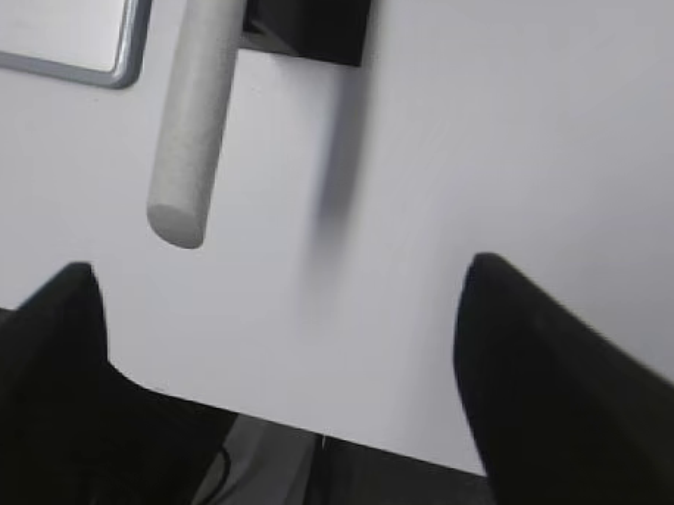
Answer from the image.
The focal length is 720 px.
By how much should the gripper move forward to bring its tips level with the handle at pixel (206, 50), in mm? 116 millimeters.
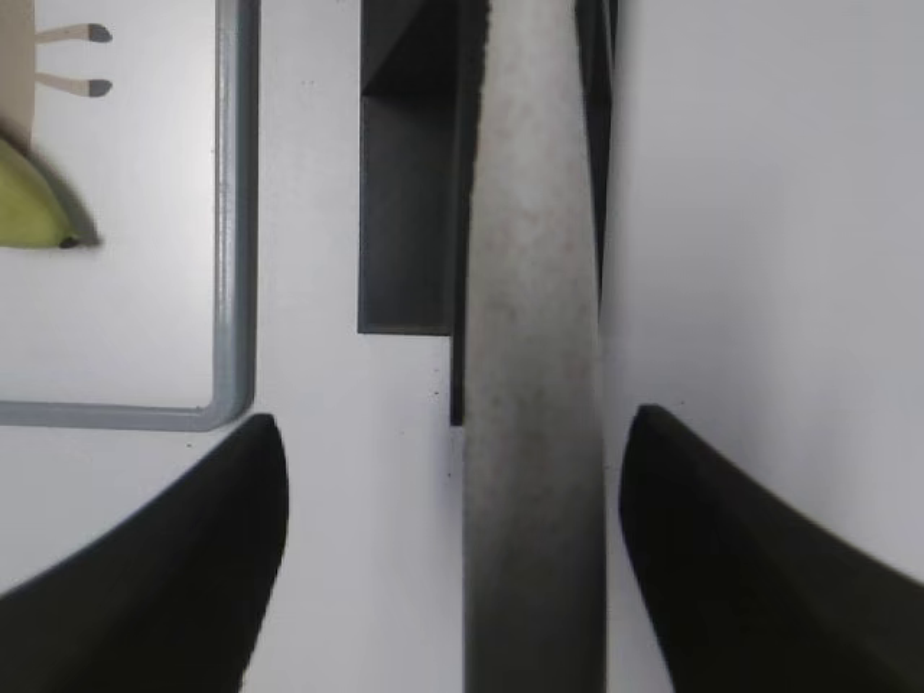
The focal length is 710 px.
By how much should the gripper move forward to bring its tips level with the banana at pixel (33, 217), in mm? 98 millimeters.
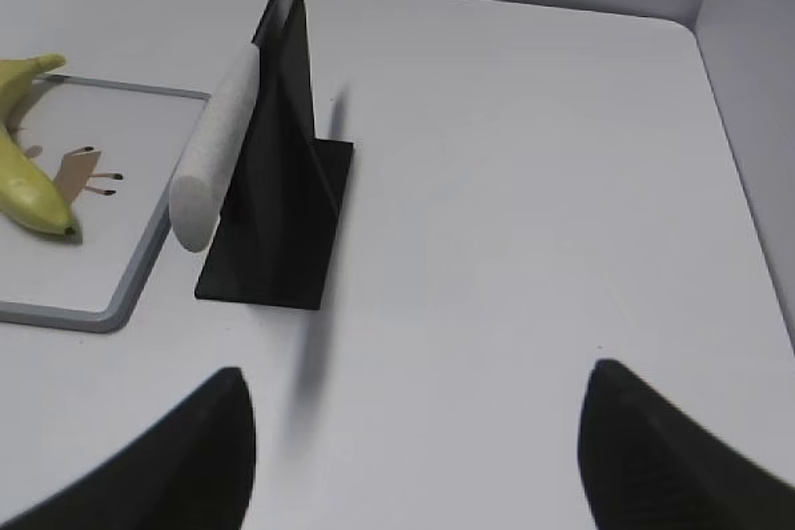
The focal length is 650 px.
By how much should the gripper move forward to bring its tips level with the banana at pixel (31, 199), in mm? 298 millimeters.
